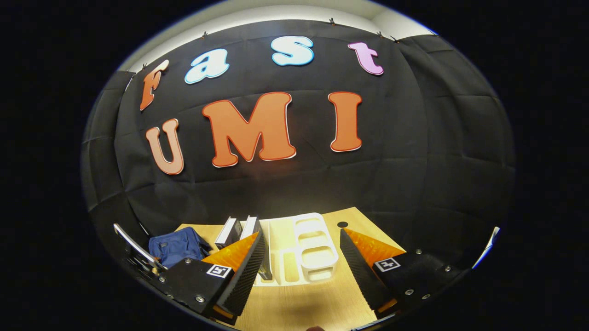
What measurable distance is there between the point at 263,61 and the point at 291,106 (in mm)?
293

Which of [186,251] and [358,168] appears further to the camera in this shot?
[358,168]

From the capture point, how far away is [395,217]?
0.767 meters

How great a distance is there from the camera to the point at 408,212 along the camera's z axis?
735 millimetres

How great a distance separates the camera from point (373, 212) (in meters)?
0.811

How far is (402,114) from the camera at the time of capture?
61.0cm

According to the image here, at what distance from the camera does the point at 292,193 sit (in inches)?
27.19

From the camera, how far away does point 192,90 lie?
45.5cm

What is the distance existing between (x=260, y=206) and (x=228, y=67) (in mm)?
776

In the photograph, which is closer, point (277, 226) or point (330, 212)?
point (277, 226)

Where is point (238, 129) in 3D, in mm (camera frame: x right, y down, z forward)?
(-226, -179, 542)

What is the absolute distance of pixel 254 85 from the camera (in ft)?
1.655

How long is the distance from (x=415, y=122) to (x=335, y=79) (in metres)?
0.558

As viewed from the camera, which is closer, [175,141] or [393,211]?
[175,141]

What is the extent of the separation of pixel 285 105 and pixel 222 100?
0.263 meters

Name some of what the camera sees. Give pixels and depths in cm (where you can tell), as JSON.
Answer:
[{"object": "tabletop", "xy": [313, 303]}, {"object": "blue schoolbag", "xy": [177, 246]}, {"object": "white bookshelf", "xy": [313, 250], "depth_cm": 34.9}]

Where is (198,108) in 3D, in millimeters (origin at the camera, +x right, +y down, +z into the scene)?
(-420, -303, 491)

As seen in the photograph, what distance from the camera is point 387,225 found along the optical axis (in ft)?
2.593
